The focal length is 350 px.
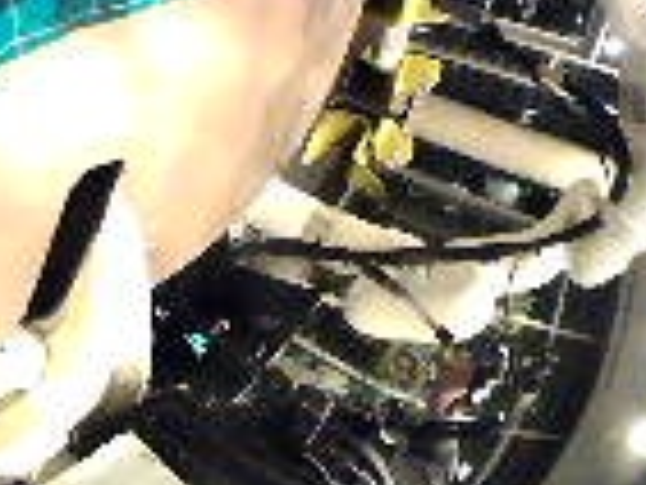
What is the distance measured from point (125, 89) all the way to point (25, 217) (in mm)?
110

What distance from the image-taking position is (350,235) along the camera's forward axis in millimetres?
596

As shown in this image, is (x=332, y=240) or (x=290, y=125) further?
(x=332, y=240)

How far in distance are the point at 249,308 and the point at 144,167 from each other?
41.9cm

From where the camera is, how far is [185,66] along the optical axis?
223 millimetres

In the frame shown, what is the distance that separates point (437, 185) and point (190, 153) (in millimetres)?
4806

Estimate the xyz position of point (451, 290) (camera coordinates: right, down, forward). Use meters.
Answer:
(0.189, 0.085, 0.569)

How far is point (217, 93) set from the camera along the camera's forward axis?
283 mm

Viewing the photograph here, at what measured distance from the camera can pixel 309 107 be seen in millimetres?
521

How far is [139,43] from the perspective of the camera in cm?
17.1

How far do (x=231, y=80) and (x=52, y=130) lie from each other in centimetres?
17.8

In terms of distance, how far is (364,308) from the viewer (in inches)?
23.53

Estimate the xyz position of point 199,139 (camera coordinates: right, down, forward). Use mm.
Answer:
(-110, -87, 299)

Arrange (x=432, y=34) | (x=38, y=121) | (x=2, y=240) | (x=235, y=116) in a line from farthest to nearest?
(x=432, y=34) > (x=235, y=116) > (x=2, y=240) > (x=38, y=121)

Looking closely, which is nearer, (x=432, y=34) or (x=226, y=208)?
(x=226, y=208)

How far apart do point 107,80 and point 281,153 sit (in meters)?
0.353

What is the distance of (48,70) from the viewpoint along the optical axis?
0.129m

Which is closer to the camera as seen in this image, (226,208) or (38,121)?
(38,121)

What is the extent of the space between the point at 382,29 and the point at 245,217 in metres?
3.522

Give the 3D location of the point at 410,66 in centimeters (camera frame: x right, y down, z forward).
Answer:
(94.8, -160.7, 327.3)

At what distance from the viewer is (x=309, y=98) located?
0.501 metres

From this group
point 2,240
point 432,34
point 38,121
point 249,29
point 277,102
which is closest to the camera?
point 38,121

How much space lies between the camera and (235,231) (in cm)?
65.5
